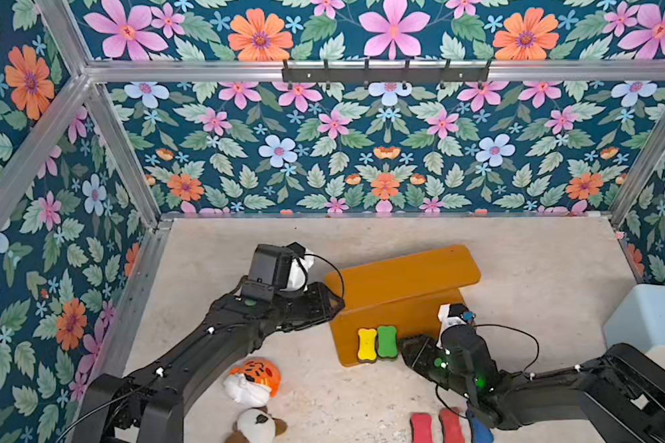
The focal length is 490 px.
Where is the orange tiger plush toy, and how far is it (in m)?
(257, 380), 0.891 m
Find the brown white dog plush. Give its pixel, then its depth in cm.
(255, 429), 86.6 cm
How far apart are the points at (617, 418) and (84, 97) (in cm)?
102.7
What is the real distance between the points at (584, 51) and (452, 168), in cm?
35.9
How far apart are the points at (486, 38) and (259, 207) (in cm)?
66.3
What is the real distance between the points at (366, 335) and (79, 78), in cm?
75.4
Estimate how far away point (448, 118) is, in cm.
105.9
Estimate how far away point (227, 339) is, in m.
0.587
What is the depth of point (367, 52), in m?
0.941
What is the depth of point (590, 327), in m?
1.033
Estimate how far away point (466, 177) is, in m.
1.181
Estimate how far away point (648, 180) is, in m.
1.142
